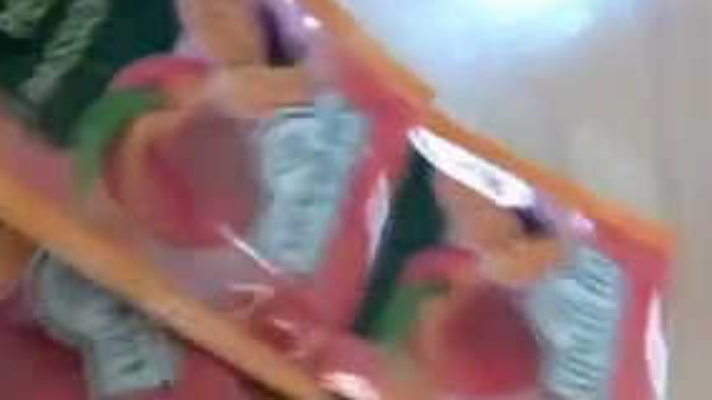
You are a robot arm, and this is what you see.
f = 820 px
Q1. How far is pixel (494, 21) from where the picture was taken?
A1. Around 20 centimetres

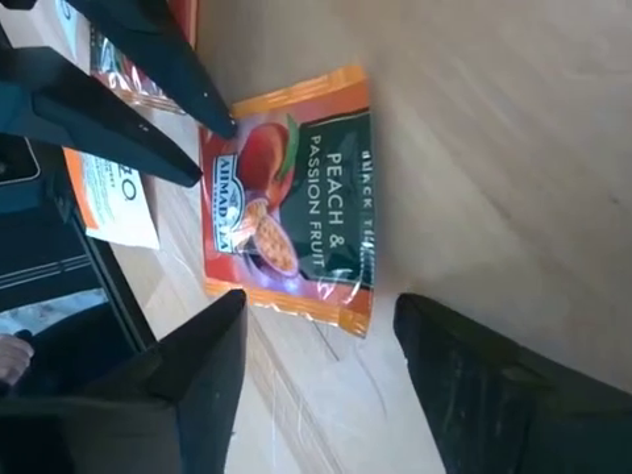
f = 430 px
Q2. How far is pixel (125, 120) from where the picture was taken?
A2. Around 14 centimetres

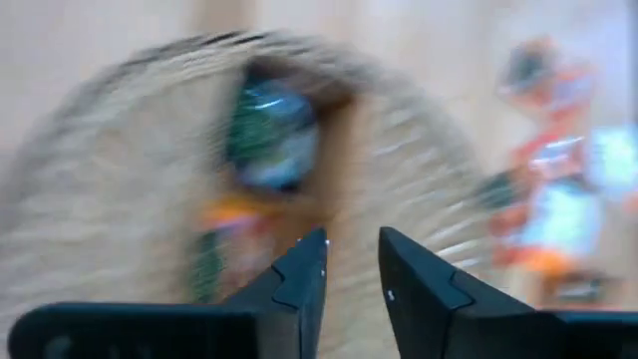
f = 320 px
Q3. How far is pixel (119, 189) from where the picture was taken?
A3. Around 22 centimetres

